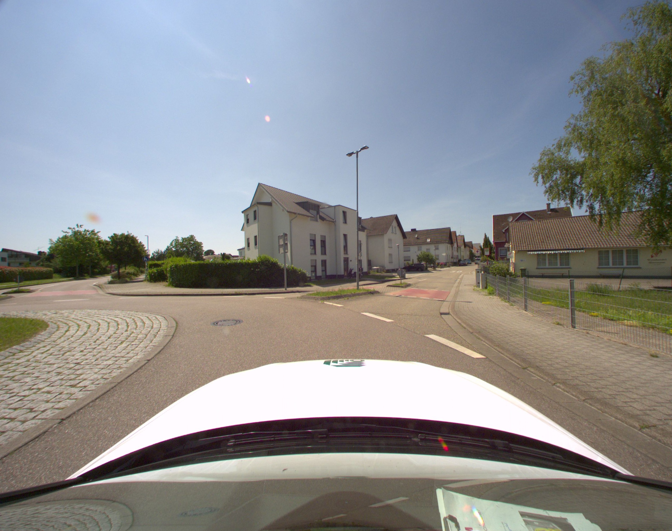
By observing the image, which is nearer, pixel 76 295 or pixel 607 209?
pixel 607 209

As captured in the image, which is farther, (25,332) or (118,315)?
(118,315)

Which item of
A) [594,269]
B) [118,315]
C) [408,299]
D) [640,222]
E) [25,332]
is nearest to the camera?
[25,332]

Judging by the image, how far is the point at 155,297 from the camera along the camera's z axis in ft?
50.4

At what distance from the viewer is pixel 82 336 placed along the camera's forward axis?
544cm

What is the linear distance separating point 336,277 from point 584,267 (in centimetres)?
2500

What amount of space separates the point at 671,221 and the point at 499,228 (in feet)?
134

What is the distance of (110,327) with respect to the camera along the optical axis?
20.5 feet

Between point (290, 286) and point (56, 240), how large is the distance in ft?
175

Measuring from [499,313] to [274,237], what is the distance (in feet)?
76.9

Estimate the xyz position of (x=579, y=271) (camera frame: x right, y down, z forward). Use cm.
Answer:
(2355, 71, 2484)

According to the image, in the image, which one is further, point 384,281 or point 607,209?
point 384,281

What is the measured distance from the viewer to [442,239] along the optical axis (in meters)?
71.8

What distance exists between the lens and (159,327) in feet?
20.1

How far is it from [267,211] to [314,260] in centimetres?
742

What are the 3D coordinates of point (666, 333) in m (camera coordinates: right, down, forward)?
(6.97, 1.48, 5.38)

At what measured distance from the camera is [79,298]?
1598 cm

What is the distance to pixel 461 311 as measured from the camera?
864 cm

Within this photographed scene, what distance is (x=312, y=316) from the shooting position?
752 centimetres

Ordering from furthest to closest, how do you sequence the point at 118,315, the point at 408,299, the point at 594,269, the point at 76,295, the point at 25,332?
the point at 594,269
the point at 76,295
the point at 408,299
the point at 118,315
the point at 25,332

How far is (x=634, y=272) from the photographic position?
22849 millimetres

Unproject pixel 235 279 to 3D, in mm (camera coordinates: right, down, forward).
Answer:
(-7971, 1140, 19087)

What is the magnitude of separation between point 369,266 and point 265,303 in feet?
117
